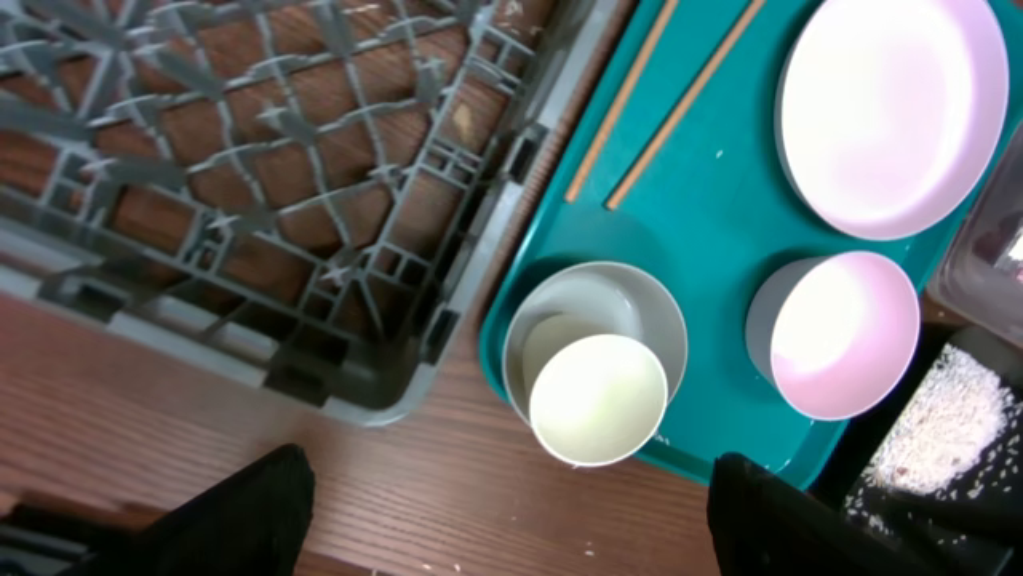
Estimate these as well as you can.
The span of the smaller dish from edge to edge is 0.114 meters.
The camera's distance to the smaller dish comes out to 0.393 meters.
